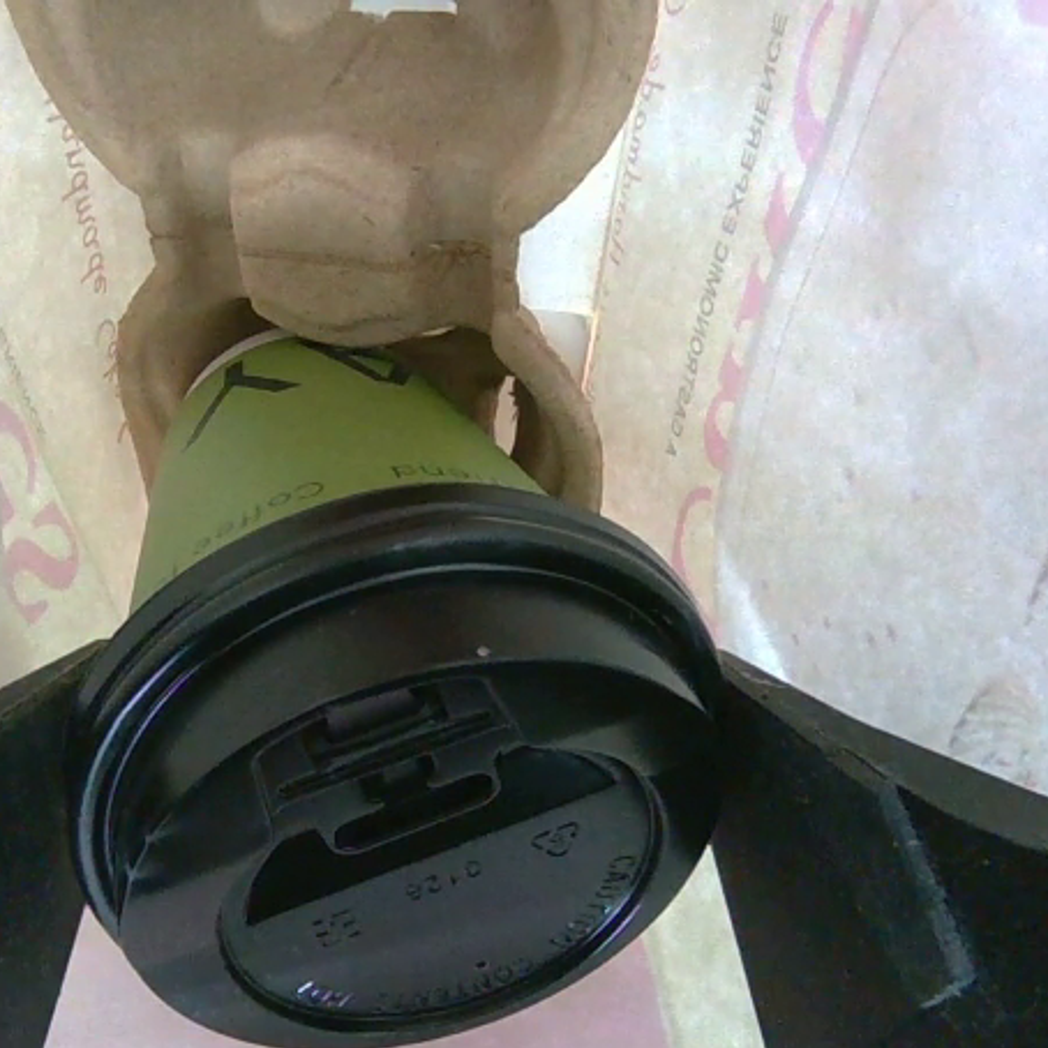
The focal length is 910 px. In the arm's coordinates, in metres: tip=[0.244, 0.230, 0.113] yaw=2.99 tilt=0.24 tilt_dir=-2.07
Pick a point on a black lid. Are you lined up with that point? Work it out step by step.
Black lid: pixel (393, 760)
Where the gripper would land: (404, 665)
Error right in the picture ~ -0.005 m
Error up in the picture ~ 0.030 m, ignoring height (the point only appears below the landing spot because of the viewpoint)
Picture right, in the arm's axes = (cos(yaw), sin(yaw)) = (cos(2.99), sin(2.99)) = (-0.989, 0.151)
Picture up, in the arm's axes = (-sin(yaw), cos(yaw)) = (-0.151, -0.989)
Move = error right * picture right + error up * picture up = -0.005 * (-0.989, 0.151) + 0.030 * (-0.151, -0.989) = (0.000, -0.030) m
Goal = tip + move = (0.244, 0.230) + (0.000, -0.030) = (0.244, 0.200) m
Length of the move = sqrt(0.000**2 + (-0.030)**2) = 0.030 m
Lined up (within 0.02 m)? 0.030 >= 0.02, so no
